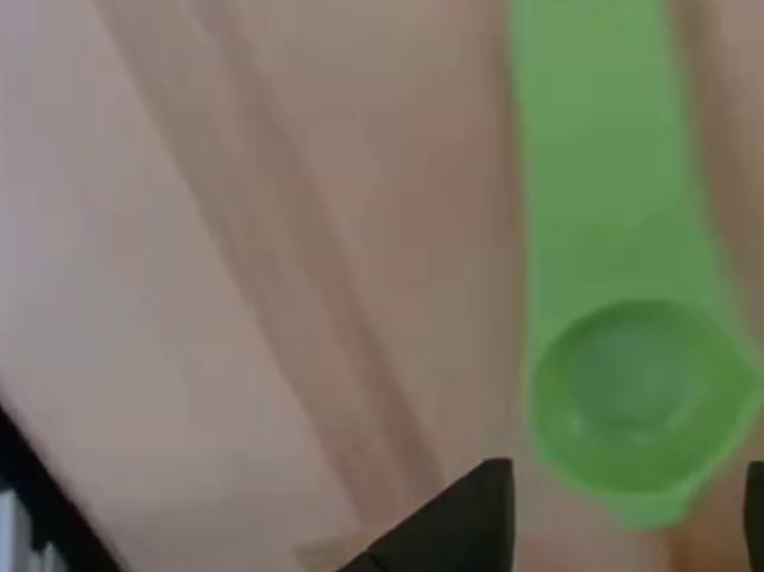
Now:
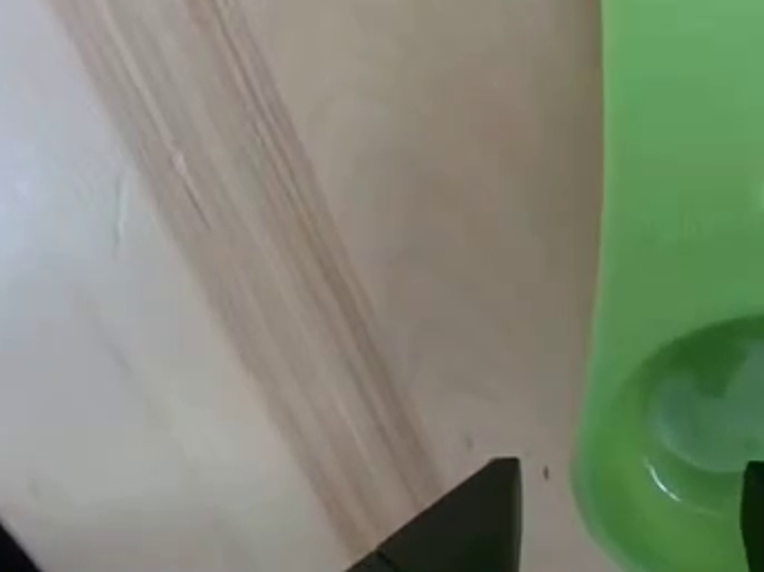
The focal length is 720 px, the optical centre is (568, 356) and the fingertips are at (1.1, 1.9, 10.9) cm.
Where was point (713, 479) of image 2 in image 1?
[613, 422]
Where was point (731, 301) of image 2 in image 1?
[608, 300]
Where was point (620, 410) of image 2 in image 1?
[543, 378]
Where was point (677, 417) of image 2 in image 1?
[583, 381]
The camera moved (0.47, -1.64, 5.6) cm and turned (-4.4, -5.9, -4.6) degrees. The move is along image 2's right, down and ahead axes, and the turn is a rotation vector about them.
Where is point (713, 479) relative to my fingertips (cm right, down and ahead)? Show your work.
Match in image 1: (613, 422)
Lens distortion: small
Corrected for the turn = (613, 422) rotated by (4.4, 5.9, 4.6) degrees = (684, 373)
Disparity in y = 373 - 479 = -106 px
Pixels from centre = 373 - 356 = 17 px
Depth = (focal length * move down - pixels from centre * move ahead) / disparity = (720 * (-1.64) - 17 * 5.6) / (-106) = (-1180.8 - 95.2) / (-106) = -1276 / (-106) = 12.0 cm
Right of the camera = (x - centre x) * depth / focal length = (713 - 568) * 12.0 / 720 = 2.4 cm
Down from the camera = (y - centre y) * depth / focal length = (479 - 356) * 12.0 / 720 = 2.0 cm
Offset = (right, down, depth) - fingertips = (2.4, 2.0, 12.0) - (1.1, 1.9, 10.9) = (1.3, 0.1, 1.1) cm
If I closed now, would that point be between the fingertips? maybe
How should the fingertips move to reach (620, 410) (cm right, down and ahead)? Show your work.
Match in image 1: (543, 378)
Lens distortion: small
Corrected for the turn = (543, 378) rotated by (4.4, 5.9, 4.6) degrees = (618, 324)
Disparity in y = 324 - 410 = -86 px
Pixels from centre = 324 - 356 = -32 px
Depth = (focal length * move down - pixels from centre * move ahead) / disparity = (720 * (-1.64) - (-32) * 5.6) / (-86) = (-1180.8 - (-179.2)) / (-86) = -1001.6 / (-86) = 11.6 cm
Right of the camera = (x - centre x) * depth / focal length = (620 - 568) * 11.6 / 720 = 0.8 cm
Down from the camera = (y - centre y) * depth / focal length = (410 - 356) * 11.6 / 720 = 0.9 cm
Offset = (right, down, depth) - fingertips = (0.8, 0.9, 11.6) - (1.1, 1.9, 10.9) = (-0.3, -1.0, 0.7) cm
If I closed now, would that point be between the fingertips? maybe
